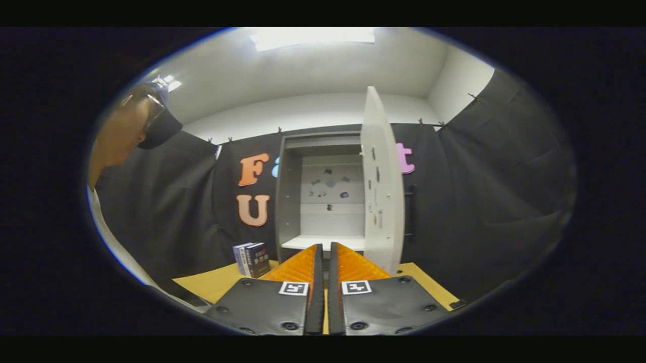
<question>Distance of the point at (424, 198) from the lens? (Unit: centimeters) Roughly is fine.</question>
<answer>The camera is 109 cm from the point at (424, 198).</answer>
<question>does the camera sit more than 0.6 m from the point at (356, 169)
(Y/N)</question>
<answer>Y</answer>
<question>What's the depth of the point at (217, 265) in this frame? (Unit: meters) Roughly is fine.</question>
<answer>The depth is 1.11 m.</answer>
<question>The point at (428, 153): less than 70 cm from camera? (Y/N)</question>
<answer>N</answer>
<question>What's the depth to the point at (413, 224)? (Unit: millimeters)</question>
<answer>It's roughly 1060 mm from the lens.</answer>
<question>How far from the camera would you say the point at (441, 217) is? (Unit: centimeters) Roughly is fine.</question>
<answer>Its depth is about 101 cm.</answer>
